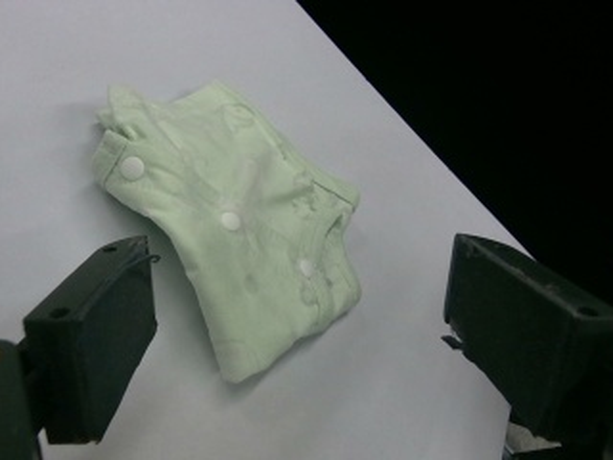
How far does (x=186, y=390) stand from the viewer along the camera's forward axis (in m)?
0.154

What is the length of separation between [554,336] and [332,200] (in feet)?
0.626

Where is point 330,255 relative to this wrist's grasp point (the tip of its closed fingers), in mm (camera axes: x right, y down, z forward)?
(13, 7, 113)

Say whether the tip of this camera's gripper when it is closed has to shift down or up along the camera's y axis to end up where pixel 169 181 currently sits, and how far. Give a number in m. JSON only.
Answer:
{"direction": "up", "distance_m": 0.025}

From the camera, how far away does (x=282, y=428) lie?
17.2 cm

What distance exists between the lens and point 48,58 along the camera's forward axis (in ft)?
0.646

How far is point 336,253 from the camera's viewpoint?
0.751ft

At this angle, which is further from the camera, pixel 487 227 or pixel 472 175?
pixel 472 175

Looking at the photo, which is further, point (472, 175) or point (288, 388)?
point (472, 175)

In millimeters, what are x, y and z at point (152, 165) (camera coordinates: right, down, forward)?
(-60, -25, 156)

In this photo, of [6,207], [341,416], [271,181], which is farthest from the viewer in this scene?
[271,181]

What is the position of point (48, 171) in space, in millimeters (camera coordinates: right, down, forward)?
(-109, -25, 165)

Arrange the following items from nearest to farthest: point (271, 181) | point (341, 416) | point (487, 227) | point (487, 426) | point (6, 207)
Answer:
point (6, 207), point (341, 416), point (271, 181), point (487, 426), point (487, 227)

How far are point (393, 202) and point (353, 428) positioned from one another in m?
0.187

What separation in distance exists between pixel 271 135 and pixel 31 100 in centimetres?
12.1

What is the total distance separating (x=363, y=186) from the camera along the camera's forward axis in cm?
31.9

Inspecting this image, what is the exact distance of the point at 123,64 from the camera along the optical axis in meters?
0.229

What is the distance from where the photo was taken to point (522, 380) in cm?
6.9

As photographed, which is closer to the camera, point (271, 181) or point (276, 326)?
point (276, 326)

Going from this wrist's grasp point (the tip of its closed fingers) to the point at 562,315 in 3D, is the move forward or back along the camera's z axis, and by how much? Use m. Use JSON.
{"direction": "back", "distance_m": 0.052}

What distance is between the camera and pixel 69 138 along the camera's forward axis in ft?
0.590

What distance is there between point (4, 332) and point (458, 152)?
81.8 centimetres

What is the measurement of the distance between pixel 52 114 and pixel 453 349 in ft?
0.878

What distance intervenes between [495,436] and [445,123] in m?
0.683

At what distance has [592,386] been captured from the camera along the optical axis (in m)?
0.061

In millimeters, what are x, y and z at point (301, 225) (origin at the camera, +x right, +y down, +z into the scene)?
(-3, -3, 217)

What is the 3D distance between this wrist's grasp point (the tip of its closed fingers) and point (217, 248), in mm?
58
